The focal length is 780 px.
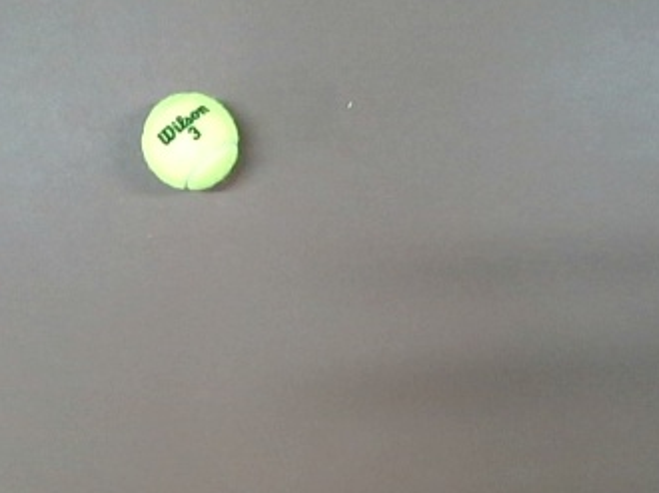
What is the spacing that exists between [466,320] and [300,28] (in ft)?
0.854

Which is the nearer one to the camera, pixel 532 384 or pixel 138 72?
pixel 138 72

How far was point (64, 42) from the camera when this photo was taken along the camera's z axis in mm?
587

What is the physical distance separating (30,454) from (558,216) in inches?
18.46

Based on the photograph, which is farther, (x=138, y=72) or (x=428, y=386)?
(x=428, y=386)

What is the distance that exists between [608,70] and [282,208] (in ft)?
0.890

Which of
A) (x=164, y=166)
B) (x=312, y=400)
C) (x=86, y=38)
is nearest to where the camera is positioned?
(x=164, y=166)

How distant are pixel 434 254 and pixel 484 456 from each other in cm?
17.7

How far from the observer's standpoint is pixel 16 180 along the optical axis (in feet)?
1.944

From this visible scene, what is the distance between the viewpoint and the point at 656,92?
628 mm

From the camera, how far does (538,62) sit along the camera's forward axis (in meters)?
0.619

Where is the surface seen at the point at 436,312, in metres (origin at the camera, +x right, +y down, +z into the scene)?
(0.086, 0.054, 0.629)

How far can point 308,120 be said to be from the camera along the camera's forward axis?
0.608m

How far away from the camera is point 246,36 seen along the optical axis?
23.57 inches

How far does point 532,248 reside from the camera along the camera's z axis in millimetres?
631

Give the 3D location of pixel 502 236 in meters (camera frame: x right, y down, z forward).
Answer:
(0.137, -0.006, 0.628)

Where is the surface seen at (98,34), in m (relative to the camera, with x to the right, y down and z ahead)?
(-0.172, -0.156, 0.589)

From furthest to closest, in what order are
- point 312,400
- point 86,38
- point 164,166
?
point 312,400, point 86,38, point 164,166

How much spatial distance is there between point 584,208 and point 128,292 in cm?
36.7

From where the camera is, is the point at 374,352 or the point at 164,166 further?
the point at 374,352

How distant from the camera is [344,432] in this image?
63.1 centimetres

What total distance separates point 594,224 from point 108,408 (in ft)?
1.371

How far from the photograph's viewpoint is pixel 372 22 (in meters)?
0.606
